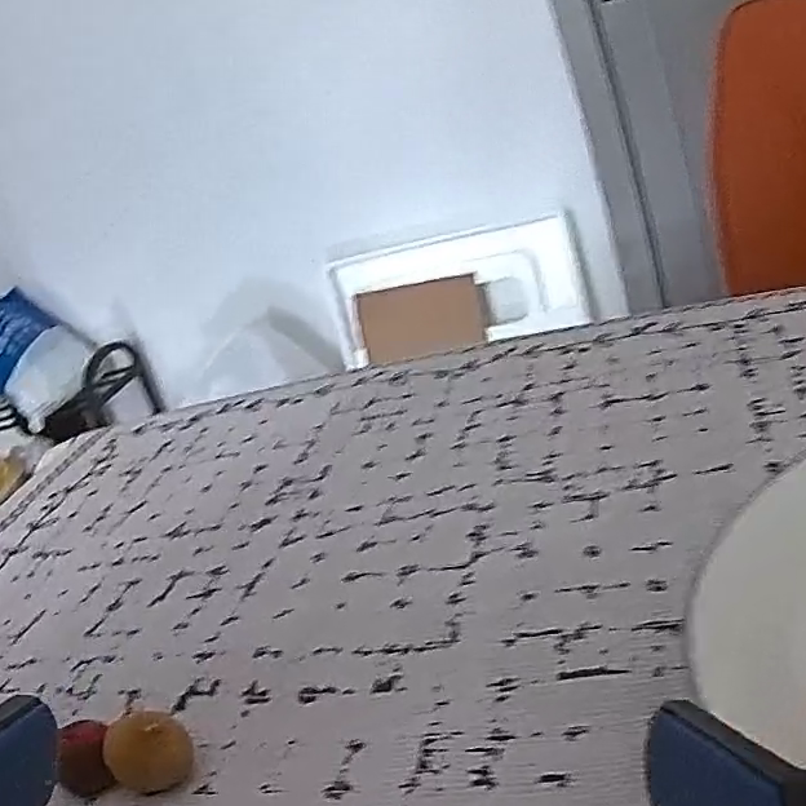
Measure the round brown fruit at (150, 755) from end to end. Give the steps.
Physical size ≈ 2.6 cm
Opposite edges: (129, 713), (167, 788)
Size in pixels = √((167 − 129)² + (788 − 713)²) = 84 px
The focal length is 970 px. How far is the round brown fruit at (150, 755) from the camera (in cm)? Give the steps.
Depth = focal length × physical size / size in pixels = 970 × 2.6 / 84 = 30.0 cm
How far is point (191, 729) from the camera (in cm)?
30.6
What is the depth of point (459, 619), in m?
0.310
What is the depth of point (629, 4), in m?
1.447
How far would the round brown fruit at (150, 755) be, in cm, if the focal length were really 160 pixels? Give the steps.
Depth = focal length × physical size / size in pixels = 160 × 2.6 / 84 = 5.0 cm
